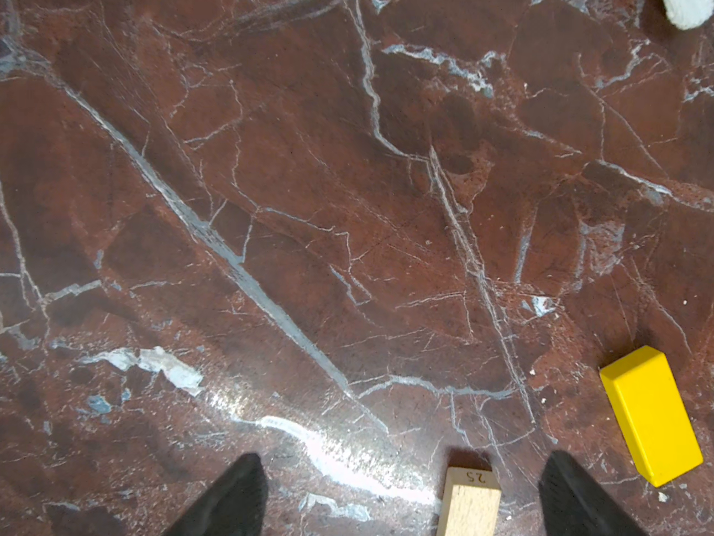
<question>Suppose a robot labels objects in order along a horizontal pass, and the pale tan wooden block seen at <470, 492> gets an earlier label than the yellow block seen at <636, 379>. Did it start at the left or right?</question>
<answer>left</answer>
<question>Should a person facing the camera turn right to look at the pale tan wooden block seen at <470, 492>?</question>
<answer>no</answer>
